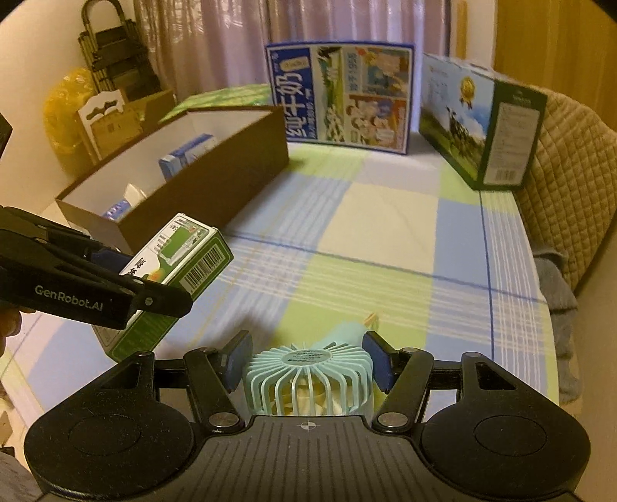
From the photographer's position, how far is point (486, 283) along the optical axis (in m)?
0.308

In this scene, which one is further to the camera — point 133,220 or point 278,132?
point 278,132

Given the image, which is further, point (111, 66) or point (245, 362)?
point (111, 66)

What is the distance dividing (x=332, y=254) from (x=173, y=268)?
219mm

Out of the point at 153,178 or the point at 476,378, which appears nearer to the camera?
the point at 476,378

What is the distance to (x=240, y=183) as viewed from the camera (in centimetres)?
41.4

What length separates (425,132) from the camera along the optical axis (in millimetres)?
588

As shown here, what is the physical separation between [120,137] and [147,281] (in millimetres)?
1354

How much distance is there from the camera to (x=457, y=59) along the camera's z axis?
0.438 metres

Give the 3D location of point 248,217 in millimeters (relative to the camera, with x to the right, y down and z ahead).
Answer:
(-90, -74, 426)

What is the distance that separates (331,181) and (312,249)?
168mm

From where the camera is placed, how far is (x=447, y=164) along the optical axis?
50.9 cm

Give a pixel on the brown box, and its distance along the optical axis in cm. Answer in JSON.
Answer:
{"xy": [216, 182], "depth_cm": 36.3}

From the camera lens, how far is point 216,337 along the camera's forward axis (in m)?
0.288

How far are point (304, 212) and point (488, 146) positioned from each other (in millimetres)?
323

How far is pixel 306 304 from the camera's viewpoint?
312mm

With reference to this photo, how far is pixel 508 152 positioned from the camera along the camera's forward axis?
0.377m

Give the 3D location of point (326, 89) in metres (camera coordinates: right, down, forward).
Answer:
(0.035, -0.342, 0.483)

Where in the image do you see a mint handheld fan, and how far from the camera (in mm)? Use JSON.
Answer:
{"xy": [309, 379], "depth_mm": 112}
